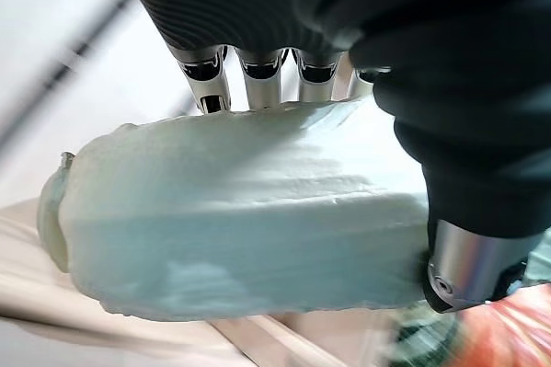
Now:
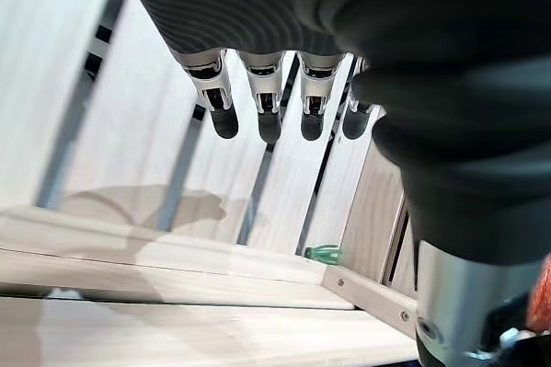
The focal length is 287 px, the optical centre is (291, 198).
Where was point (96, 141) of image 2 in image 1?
out of view
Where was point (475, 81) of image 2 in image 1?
on the gripper
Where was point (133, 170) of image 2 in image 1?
out of view
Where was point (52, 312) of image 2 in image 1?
out of view
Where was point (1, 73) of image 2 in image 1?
out of view
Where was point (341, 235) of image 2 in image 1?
hidden
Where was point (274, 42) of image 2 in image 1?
on the gripper
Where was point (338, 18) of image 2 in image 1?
on the gripper
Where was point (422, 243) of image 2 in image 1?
on the gripper
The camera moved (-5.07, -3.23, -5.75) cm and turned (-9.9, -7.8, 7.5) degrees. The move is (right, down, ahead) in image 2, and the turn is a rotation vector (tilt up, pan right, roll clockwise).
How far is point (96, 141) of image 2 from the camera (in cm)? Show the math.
In image 1: out of view, so can't triangulate
Depth by eye ~ 19.5 cm
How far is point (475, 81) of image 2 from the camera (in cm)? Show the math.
In image 1: it moves with the camera, so can't triangulate
Depth by eye ~ 4.2 cm
